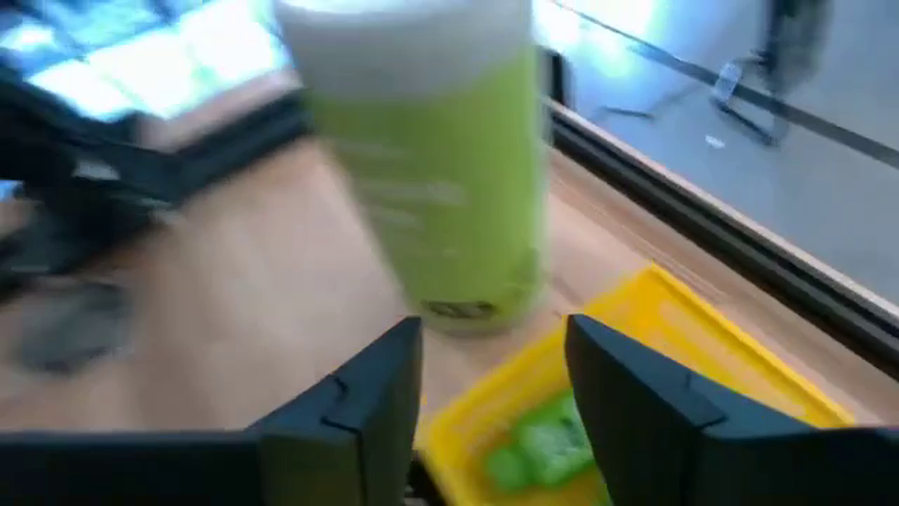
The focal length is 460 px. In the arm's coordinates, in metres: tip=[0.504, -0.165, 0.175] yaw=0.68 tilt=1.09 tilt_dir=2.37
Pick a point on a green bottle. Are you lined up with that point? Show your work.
Green bottle: pixel (541, 449)
Going straight down, the gripper lands at: (541, 471)
Gap right in the image ≈ 0.002 m
Gap up in the image ≈ 0.009 m
Image right, in the arm's axes = (cos(yaw), sin(yaw)) = (cos(0.68), sin(0.68)) = (0.778, 0.629)
Image up, in the arm's axes = (-sin(yaw), cos(yaw)) = (-0.629, 0.778)
Move = gap right × image right + gap up × image up = 0.002 × (0.778, 0.629) + 0.009 × (-0.629, 0.778) = (-0.004, 0.008) m
New position = tip + move = (0.504, -0.165) + (-0.004, 0.008) = (0.500, -0.157) m
Length of the move = √((-0.004)² + 0.008²) = 0.009 m
Lined up (within 0.02 m)? 0.009 < 0.02, so yes
